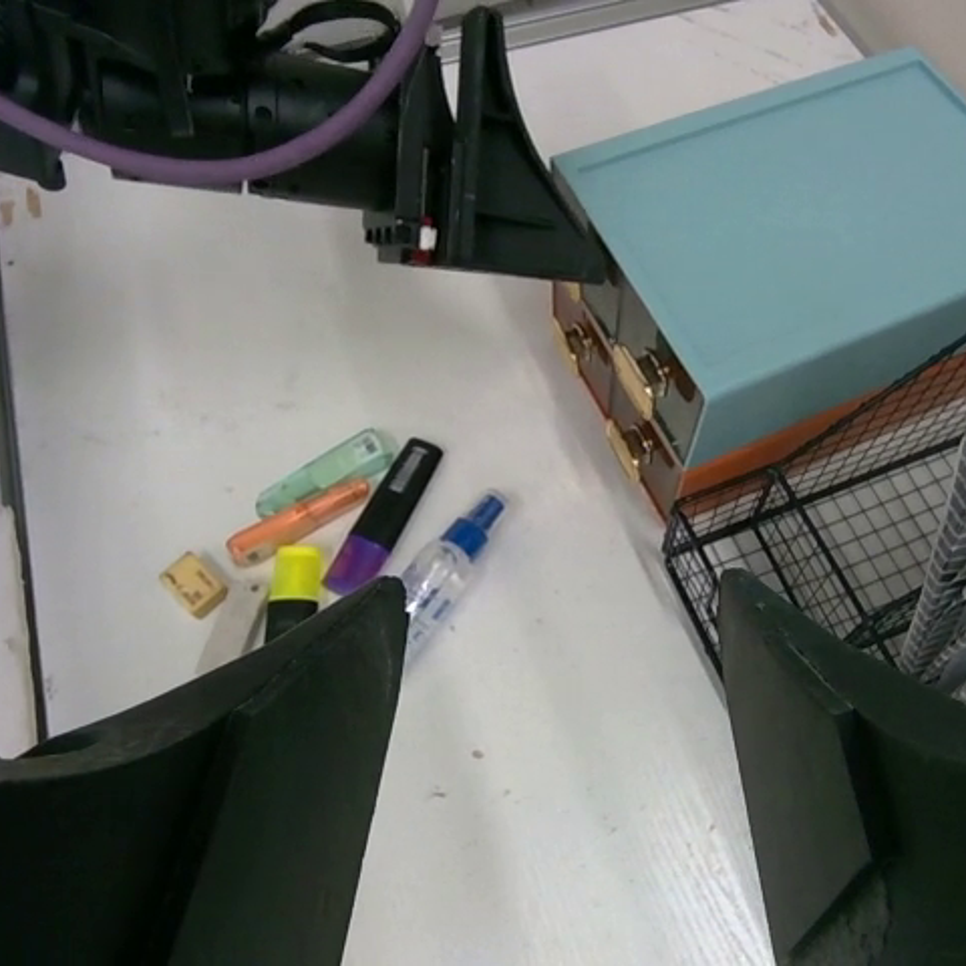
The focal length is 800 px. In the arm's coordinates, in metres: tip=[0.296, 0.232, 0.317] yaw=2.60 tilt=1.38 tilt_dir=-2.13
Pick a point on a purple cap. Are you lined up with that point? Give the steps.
Purple cap: at (359, 562)
Where the gripper would land if it went straight down: (546, 803)
Gap right in the image ≈ -0.107 m
Gap up in the image ≈ 0.125 m
Image right, in the arm's axes = (cos(yaw), sin(yaw)) = (cos(2.60), sin(2.60)) = (-0.857, 0.516)
Image up, in the arm's axes = (-sin(yaw), cos(yaw)) = (-0.516, -0.857)
Move = gap right × image right + gap up × image up = -0.107 × (-0.857, 0.516) + 0.125 × (-0.516, -0.857) = (0.027, -0.162) m
Target = tip + move = (0.296, 0.232) + (0.027, -0.162) = (0.323, 0.070) m
Distance to move = √(0.027² + (-0.162)²) = 0.164 m
Lined up (within 0.02 m)? 0.164 ≥ 0.02, so no
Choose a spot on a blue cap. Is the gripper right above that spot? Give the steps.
Blue cap: at (467, 534)
Where the gripper would land if it went straight down: (546, 803)
Gap right in the image ≈ -0.046 m
Gap up in the image ≈ 0.138 m
Image right, in the arm's axes = (cos(yaw), sin(yaw)) = (cos(2.60), sin(2.60)) = (-0.857, 0.516)
Image up, in the arm's axes = (-sin(yaw), cos(yaw)) = (-0.516, -0.857)
Move = gap right × image right + gap up × image up = -0.046 × (-0.857, 0.516) + 0.138 × (-0.516, -0.857) = (-0.032, -0.142) m
Target = tip + move = (0.296, 0.232) + (-0.032, -0.142) = (0.264, 0.090) m
Distance to move = √((-0.032)² + (-0.142)²) = 0.146 m
Lined up (within 0.02 m)? 0.146 ≥ 0.02, so no
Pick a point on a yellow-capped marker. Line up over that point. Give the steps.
Yellow-capped marker: at (296, 572)
Where the gripper would land if it went straight down: (546, 803)
Gap right in the image ≈ -0.140 m
Gap up in the image ≈ 0.119 m
Image right, in the arm's axes = (cos(yaw), sin(yaw)) = (cos(2.60), sin(2.60)) = (-0.857, 0.516)
Image up, in the arm's axes = (-sin(yaw), cos(yaw)) = (-0.516, -0.857)
Move = gap right × image right + gap up × image up = -0.140 × (-0.857, 0.516) + 0.119 × (-0.516, -0.857) = (0.059, -0.174) m
Target = tip + move = (0.296, 0.232) + (0.059, -0.174) = (0.355, 0.058) m
Distance to move = √(0.059² + (-0.174)²) = 0.184 m
Lined up before moving (within 0.02 m)? 0.184 ≥ 0.02, so no
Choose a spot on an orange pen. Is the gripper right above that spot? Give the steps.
Orange pen: at (296, 522)
Where the gripper would land if it went straight down: (546, 803)
Gap right in the image ≈ -0.143 m
Gap up in the image ≈ 0.147 m
Image right, in the arm's axes = (cos(yaw), sin(yaw)) = (cos(2.60), sin(2.60)) = (-0.857, 0.516)
Image up, in the arm's axes = (-sin(yaw), cos(yaw)) = (-0.516, -0.857)
Move = gap right × image right + gap up × image up = -0.143 × (-0.857, 0.516) + 0.147 × (-0.516, -0.857) = (0.047, -0.200) m
Target = tip + move = (0.296, 0.232) + (0.047, -0.200) = (0.343, 0.032) m
Distance to move = √(0.047² + (-0.200)²) = 0.205 m
Lined up (within 0.02 m)? 0.205 ≥ 0.02, so no
